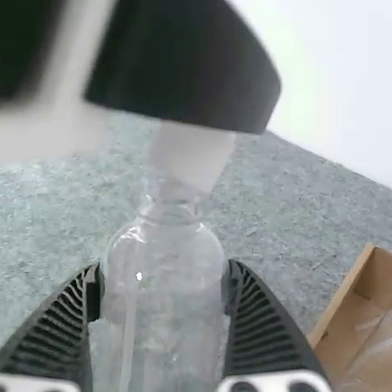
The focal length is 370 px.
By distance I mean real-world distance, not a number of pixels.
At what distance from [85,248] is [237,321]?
219mm

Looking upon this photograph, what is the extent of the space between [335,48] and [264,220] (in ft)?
0.615

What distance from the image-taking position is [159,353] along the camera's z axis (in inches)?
5.10

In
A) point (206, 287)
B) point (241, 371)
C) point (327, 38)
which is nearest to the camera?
point (241, 371)

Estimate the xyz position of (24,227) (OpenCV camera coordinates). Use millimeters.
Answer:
(-144, 26, 304)

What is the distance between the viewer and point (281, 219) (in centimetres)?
34.1

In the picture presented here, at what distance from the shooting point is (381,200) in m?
0.377

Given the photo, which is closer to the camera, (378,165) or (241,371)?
(241,371)

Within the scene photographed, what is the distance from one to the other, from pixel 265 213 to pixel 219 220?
46 millimetres

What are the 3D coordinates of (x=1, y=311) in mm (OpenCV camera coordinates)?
(-133, 79, 247)

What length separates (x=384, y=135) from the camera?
379mm

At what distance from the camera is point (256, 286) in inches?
4.41

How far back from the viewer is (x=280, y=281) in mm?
289

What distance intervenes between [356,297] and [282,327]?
214 millimetres

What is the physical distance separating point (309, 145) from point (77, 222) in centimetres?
27.0

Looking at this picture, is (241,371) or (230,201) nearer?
(241,371)

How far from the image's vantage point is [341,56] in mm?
371

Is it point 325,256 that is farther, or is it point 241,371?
point 325,256

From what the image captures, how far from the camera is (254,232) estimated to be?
1.066ft

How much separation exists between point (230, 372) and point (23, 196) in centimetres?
30.1

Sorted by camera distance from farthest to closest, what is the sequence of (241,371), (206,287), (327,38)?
1. (327,38)
2. (206,287)
3. (241,371)

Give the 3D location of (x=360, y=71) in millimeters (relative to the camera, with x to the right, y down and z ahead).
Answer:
(159, -121, 366)

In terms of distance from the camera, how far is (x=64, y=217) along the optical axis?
317mm
